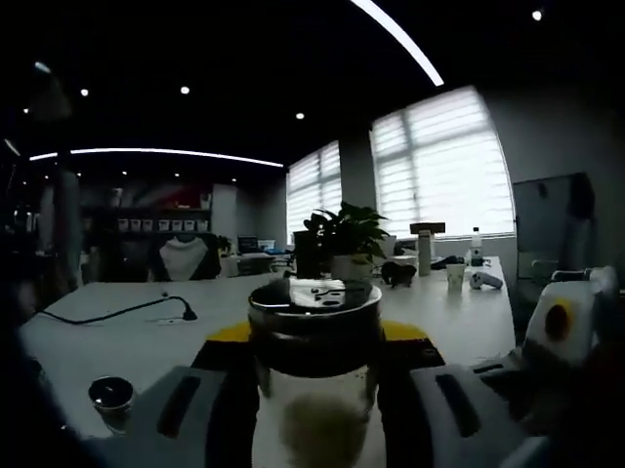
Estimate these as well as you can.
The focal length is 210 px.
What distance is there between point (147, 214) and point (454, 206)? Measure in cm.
approximately 564.0 centimeters
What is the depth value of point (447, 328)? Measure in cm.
approximately 32.5 centimeters
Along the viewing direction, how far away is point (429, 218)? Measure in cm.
approximately 208.4 centimeters
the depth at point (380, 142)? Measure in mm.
approximately 2563 millimeters
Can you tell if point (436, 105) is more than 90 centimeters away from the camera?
yes
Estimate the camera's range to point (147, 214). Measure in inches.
approximately 137.9 inches
